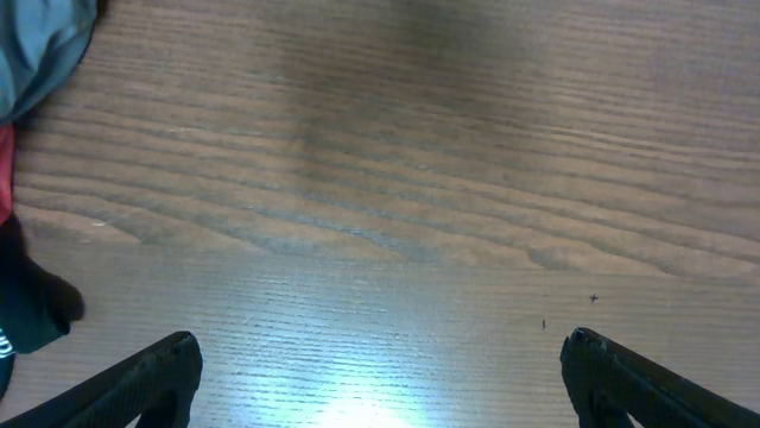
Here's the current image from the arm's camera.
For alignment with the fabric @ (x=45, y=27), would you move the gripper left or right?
Left
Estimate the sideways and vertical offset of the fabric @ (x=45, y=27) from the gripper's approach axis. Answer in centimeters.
16.7cm to the left / 7.2cm up
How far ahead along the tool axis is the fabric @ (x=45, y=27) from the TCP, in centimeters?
14.1cm
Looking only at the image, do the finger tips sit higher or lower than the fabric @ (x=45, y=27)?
Lower
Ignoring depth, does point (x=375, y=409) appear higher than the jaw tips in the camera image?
No
